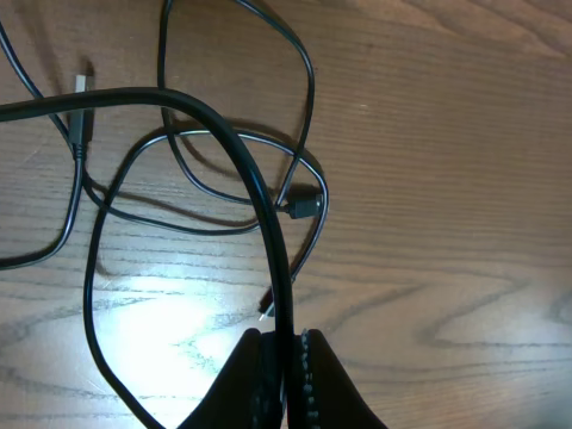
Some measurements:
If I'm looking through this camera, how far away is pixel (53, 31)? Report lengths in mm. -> 186 millimetres
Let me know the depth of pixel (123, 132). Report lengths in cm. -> 20.7 centimetres
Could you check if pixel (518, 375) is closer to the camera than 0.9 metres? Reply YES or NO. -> YES
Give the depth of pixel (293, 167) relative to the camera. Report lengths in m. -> 0.239 metres
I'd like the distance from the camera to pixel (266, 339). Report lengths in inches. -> 3.6 inches
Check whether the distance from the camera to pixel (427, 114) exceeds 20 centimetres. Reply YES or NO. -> YES
